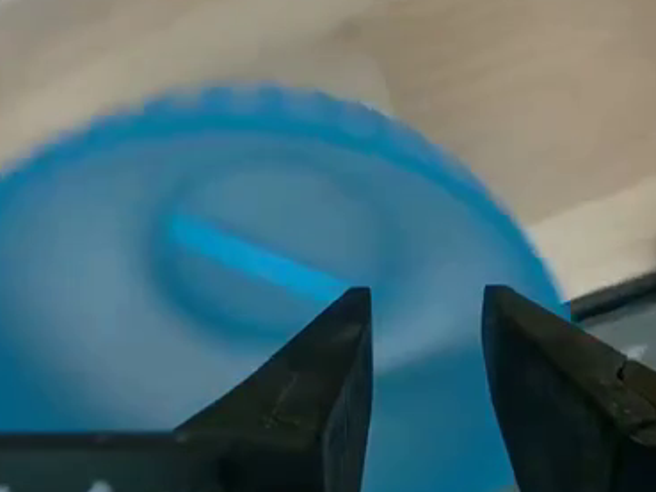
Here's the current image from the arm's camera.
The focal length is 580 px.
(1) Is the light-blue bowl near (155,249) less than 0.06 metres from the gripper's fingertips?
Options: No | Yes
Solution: No
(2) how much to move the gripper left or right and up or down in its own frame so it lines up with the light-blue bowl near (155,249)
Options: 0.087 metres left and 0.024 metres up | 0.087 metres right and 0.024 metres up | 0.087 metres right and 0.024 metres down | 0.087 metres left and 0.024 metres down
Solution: 0.087 metres left and 0.024 metres down
